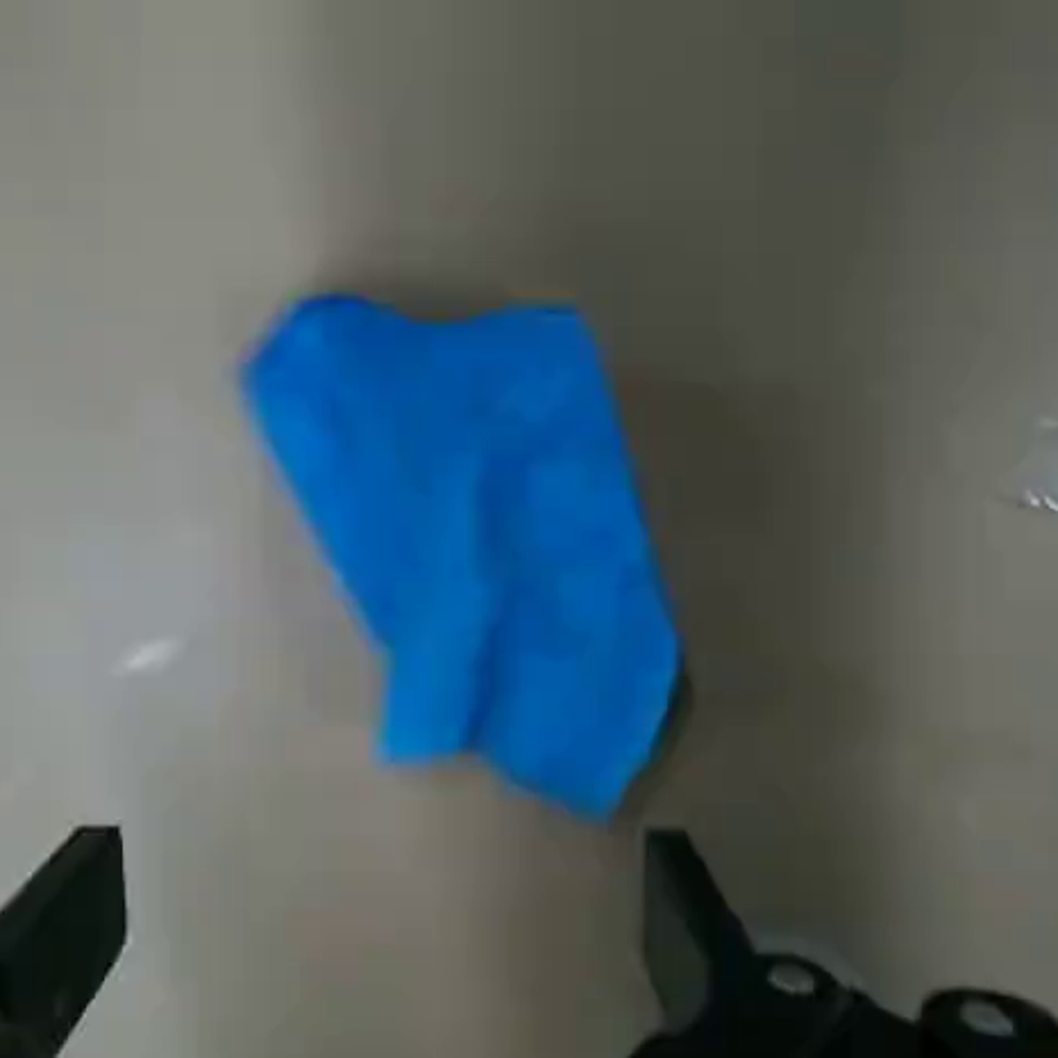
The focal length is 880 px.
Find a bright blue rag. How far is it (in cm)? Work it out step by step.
Position in the image: (455, 455)
Edge pixels: (406, 319), (549, 797)
Size in the image = sqrt((549 - 406)^2 + (797 - 319)^2) = 499 px
True size ≈ 17.0 cm
Depth = focal length * true size / size in the image = 880 * 17.0 / 499 = 30.0 cm
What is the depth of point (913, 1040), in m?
0.093
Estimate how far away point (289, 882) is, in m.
0.316
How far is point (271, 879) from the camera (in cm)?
31.5
